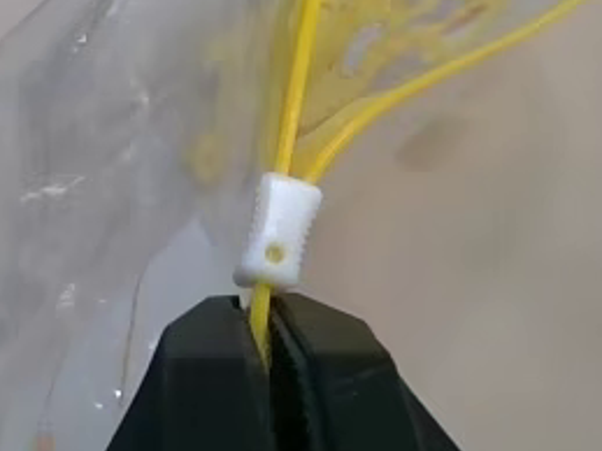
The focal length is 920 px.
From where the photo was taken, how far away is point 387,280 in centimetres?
18.5

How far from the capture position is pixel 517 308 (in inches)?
6.74

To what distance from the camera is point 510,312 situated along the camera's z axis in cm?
17.1

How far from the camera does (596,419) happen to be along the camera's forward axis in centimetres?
15.1

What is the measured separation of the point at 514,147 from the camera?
198 millimetres

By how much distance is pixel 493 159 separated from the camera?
0.197 m

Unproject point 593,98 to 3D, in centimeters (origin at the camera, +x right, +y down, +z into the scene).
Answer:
(5.9, -2.6, 19.9)

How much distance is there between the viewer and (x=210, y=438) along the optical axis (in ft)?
0.229

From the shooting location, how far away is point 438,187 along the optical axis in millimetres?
197

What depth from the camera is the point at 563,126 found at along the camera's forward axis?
0.197 m
